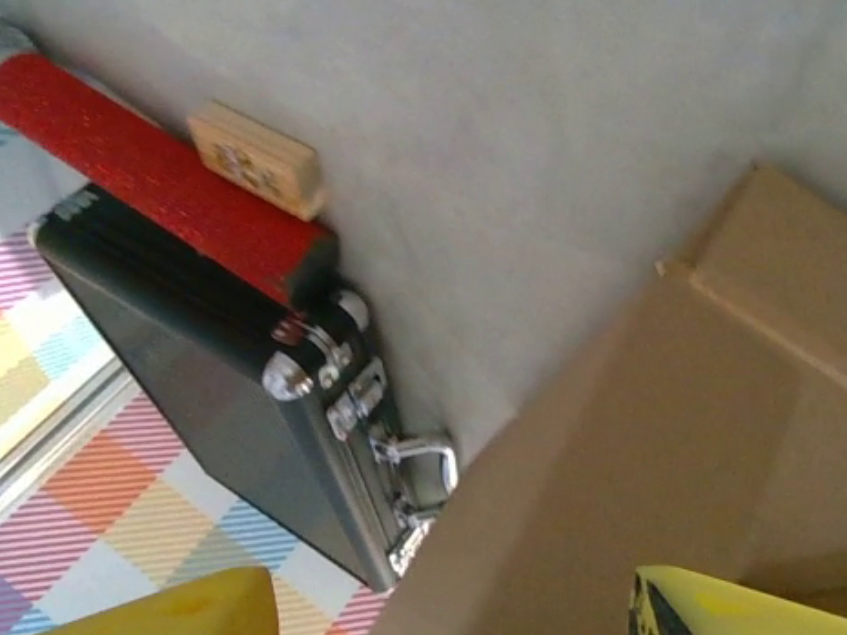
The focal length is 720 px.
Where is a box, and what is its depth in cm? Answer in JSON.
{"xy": [673, 450], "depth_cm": 14.7}
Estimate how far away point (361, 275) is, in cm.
33.9
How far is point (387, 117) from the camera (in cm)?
24.6
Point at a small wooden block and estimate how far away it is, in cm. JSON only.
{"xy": [259, 159], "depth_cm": 28.8}
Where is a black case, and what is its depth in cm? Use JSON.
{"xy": [275, 395], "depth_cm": 32.3}
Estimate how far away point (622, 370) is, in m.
0.150
